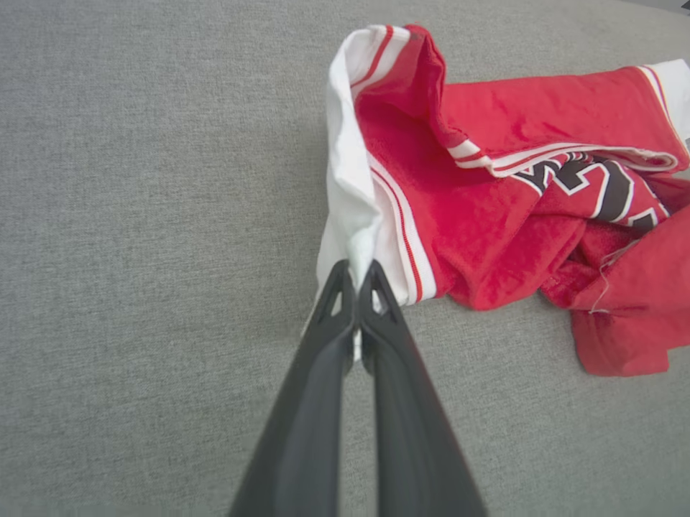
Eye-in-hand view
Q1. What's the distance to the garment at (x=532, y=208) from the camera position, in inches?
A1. Around 7.9 inches.

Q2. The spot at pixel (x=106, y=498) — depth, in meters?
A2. 0.153 meters or so.

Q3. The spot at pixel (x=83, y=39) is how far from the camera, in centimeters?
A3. Around 19.5 centimeters.

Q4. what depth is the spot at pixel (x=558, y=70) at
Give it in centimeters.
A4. Maybe 28.9 centimeters.

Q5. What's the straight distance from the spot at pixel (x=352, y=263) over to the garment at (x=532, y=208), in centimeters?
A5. Roughly 15.4 centimeters.

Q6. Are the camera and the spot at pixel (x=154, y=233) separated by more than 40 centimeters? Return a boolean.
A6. False

